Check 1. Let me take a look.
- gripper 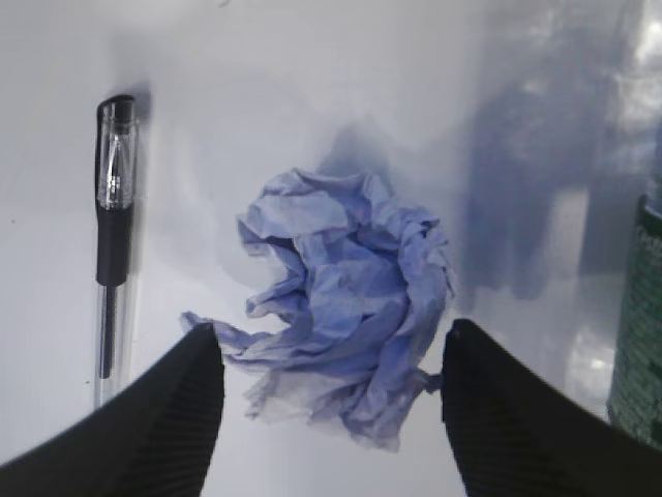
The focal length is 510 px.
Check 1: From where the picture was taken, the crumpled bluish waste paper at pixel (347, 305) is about 11.5 cm away.
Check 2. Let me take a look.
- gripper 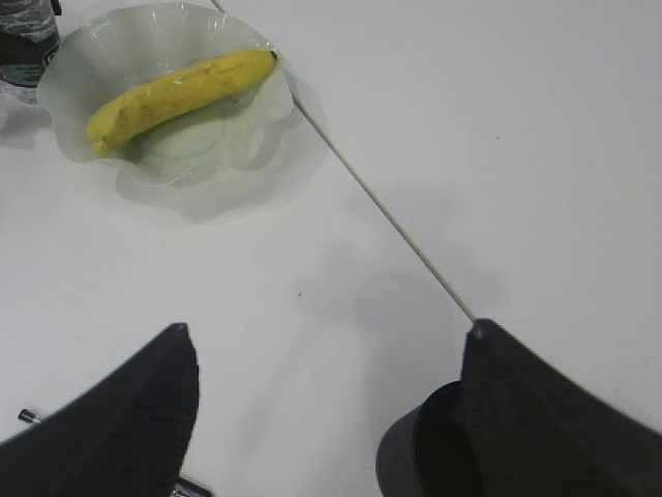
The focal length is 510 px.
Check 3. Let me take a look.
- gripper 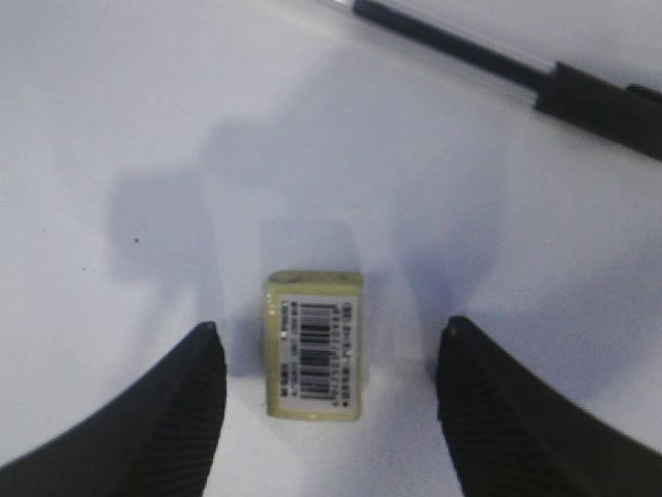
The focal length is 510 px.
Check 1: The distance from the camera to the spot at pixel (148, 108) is 16.5 cm.
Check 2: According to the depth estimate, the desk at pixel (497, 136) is 56.2 cm from the camera.
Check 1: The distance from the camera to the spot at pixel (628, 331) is 11.3 cm.
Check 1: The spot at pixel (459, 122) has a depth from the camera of 13.9 cm.
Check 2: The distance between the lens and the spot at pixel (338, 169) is 51.5 cm.
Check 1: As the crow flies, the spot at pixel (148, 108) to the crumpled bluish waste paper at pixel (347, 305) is 9.8 cm.
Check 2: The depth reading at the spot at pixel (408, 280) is 46.0 cm.
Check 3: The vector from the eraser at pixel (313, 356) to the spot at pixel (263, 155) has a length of 4.8 cm.
